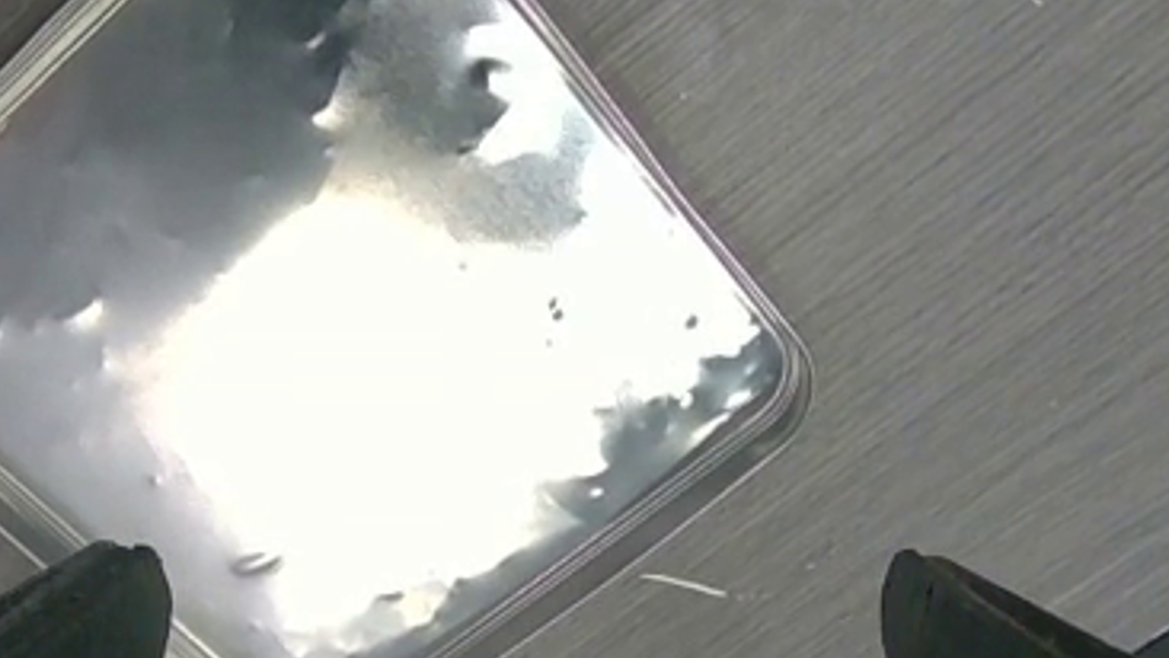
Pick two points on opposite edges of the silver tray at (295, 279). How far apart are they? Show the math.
True size ~ 19.1 cm
Opposite edges: (45, 29), (571, 599)
Size in pixels = sqrt((571 - 45)**2 + (599 - 29)**2) = 776 px
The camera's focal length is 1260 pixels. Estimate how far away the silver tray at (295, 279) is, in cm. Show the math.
Distance from the camera = focal length * true size / size in pixels = 1260 * 19.1 / 776 = 31.0 cm
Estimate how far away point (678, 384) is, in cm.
31.8
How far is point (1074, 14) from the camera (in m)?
0.29
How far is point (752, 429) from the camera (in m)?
0.32
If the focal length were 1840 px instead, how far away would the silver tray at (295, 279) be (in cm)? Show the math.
Distance from the camera = focal length * true size / size in pixels = 1840 * 19.1 / 776 = 45.3 cm
